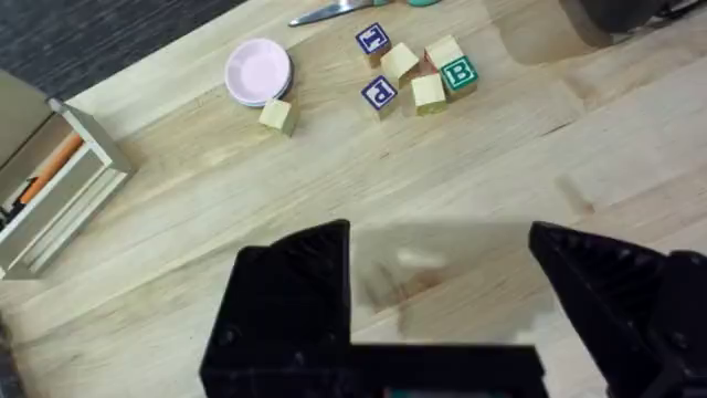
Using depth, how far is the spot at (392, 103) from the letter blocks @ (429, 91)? 42 mm
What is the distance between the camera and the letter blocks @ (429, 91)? 412 mm
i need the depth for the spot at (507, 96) 426 mm
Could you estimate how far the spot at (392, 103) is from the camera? 435 mm
